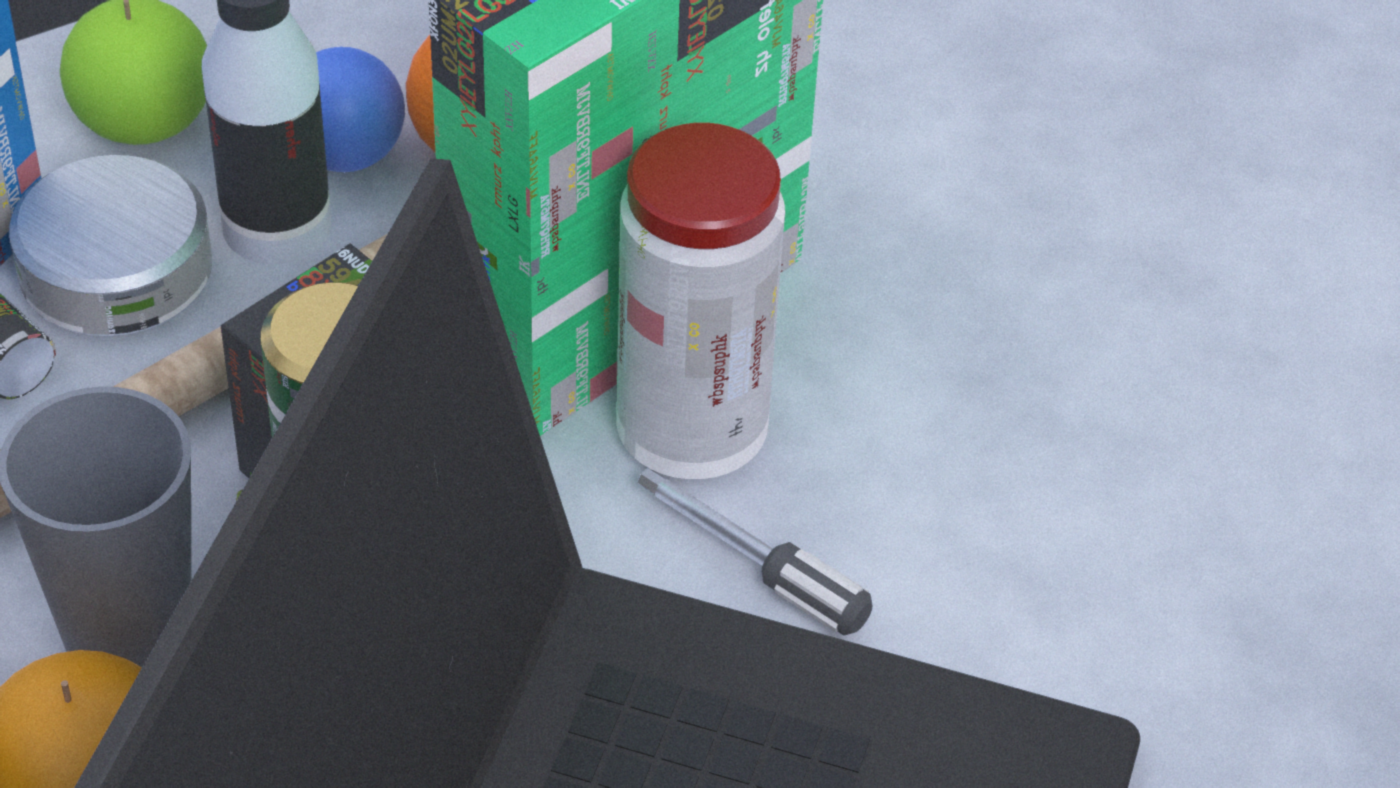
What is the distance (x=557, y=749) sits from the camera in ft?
3.635

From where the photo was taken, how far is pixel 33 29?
91.38 inches

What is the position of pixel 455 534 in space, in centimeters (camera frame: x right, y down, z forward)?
(-8.9, 5.1, 105.3)

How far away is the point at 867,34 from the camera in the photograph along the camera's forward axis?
140.8 cm

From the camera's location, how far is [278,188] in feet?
4.124

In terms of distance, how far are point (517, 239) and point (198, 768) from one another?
0.318 metres

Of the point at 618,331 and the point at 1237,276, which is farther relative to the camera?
the point at 1237,276

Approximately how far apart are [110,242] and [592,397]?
21.9cm

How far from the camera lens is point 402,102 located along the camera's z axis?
4.311 ft

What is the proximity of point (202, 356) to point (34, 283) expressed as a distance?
8.7 centimetres

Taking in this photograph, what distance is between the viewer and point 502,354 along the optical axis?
1078 mm

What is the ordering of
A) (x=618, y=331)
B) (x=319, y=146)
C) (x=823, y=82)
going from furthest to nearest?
1. (x=823, y=82)
2. (x=319, y=146)
3. (x=618, y=331)

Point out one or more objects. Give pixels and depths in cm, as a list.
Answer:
- cup (101,482): 112.1 cm
- can (111,245): 124.7 cm

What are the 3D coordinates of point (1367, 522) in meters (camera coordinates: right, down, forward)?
(0.280, 0.054, 1.213)

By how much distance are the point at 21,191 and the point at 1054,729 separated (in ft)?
1.681

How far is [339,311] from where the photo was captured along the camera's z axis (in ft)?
3.576

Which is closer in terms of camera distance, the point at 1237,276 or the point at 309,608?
the point at 309,608

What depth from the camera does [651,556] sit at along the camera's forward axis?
46.75 inches
